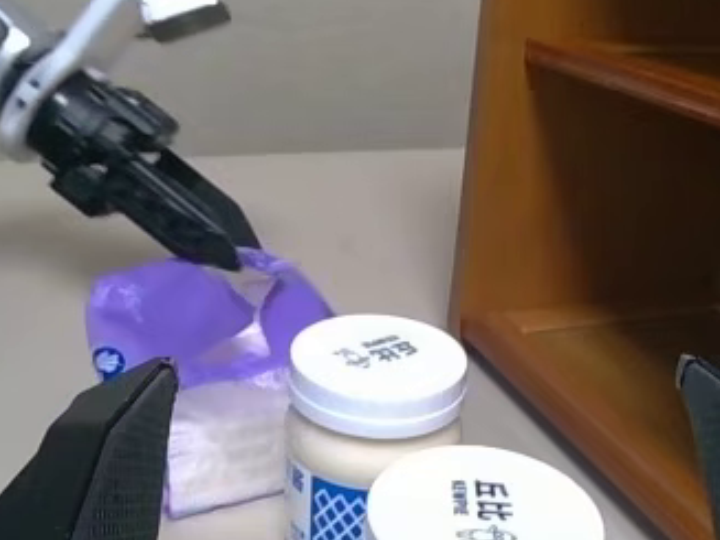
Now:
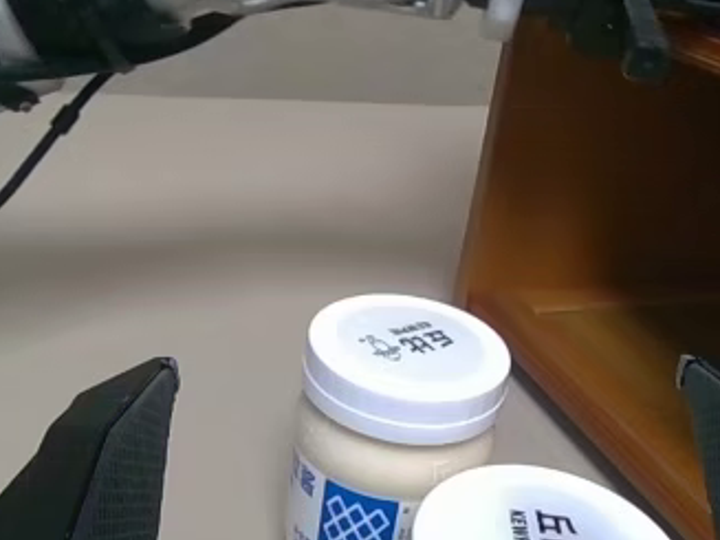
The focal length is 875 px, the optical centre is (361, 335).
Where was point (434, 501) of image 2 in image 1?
[386, 477]
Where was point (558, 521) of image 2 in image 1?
[493, 487]
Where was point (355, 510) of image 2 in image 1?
[338, 500]
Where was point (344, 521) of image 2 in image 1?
[330, 511]
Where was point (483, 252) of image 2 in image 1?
[470, 280]
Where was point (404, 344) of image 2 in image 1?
[373, 355]
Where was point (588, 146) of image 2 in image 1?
[560, 177]
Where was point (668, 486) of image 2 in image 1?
[639, 478]
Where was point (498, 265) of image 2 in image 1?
[486, 291]
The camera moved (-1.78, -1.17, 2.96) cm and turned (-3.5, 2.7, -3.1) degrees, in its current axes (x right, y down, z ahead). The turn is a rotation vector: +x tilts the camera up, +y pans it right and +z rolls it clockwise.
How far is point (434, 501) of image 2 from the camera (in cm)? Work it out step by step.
Same point in image 1: (386, 477)
Lens distortion: small
Corrected for the turn = (386, 477) rotated by (3.5, -2.7, 3.1) degrees = (339, 423)
Shift in x = 339 - 434 = -95 px
Pixels from centre = 339 - 361 = -22 px
Depth = (focal length * move right - pixels from centre * move ahead) / shift = (875 * (-1.78) - (-22) * 2.96) / (-95) = (-1557.5 - (-65.12)) / (-95) = -1492.38 / (-95) = 15.7 cm
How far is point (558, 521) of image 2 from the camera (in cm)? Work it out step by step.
Same point in image 1: (493, 487)
Lens distortion: small
Corrected for the turn = (493, 487) rotated by (3.5, -2.7, 3.1) degrees = (443, 437)
Shift in x = 443 - 558 = -115 px
Pixels from centre = 443 - 361 = 82 px
Depth = (focal length * move right - pixels from centre * move ahead) / shift = (875 * (-1.78) - 82 * 2.96) / (-115) = (-1557.5 - 242.72) / (-115) = -1800.22 / (-115) = 15.7 cm
